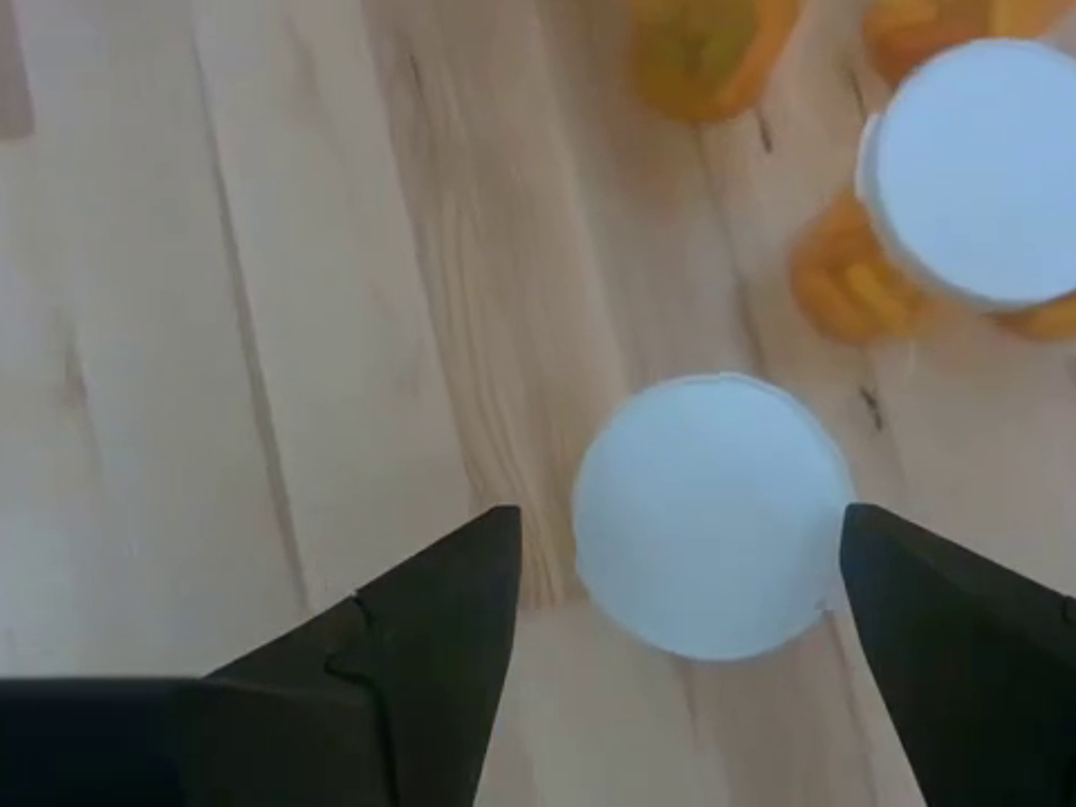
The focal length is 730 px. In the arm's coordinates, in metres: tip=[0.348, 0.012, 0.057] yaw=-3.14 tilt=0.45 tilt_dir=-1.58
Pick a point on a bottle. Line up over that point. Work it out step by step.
Bottle: at (709, 43)
Going straight down, the gripper lands at: (681, 528)
Gap right in the picture ≈ 0.010 m
Gap up in the picture ≈ 0.104 m
Picture right, in the arm's axes = (cos(yaw), sin(yaw)) = (cos(-3.14), sin(-3.14)) = (-1.000, -0.002)
Picture up, in the arm's axes = (-sin(yaw), cos(yaw)) = (0.002, -1.000)
Move = gap right × picture right + gap up × picture up = 0.010 × (-1.000, -0.002) + 0.104 × (0.002, -1.000) = (-0.010, -0.104) m
New position = tip + move = (0.348, 0.012) + (-0.010, -0.104) = (0.338, -0.092) m
Distance to move = √((-0.010)² + (-0.104)²) = 0.104 m
Lined up before moving (within 0.02 m)? 0.104 ≥ 0.02, so no
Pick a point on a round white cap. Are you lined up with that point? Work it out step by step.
Round white cap: at (998, 175)
Going straight down, the gripper lands at: (681, 528)
Gap right in the picture ≈ 0.053 m
Gap up in the picture ≈ 0.057 m
Picture right, in the arm's axes = (cos(yaw), sin(yaw)) = (cos(-3.14), sin(-3.14)) = (-1.000, -0.002)
Picture up, in the arm's axes = (-sin(yaw), cos(yaw)) = (0.002, -1.000)
Move = gap right × picture right + gap up × picture up = 0.053 × (-1.000, -0.002) + 0.057 × (0.002, -1.000) = (-0.053, -0.057) m
New position = tip + move = (0.348, 0.012) + (-0.053, -0.057) = (0.295, -0.045) m
Distance to move = √((-0.053)² + (-0.057)²) = 0.078 m
Lined up (within 0.02 m)? 0.078 ≥ 0.02, so no
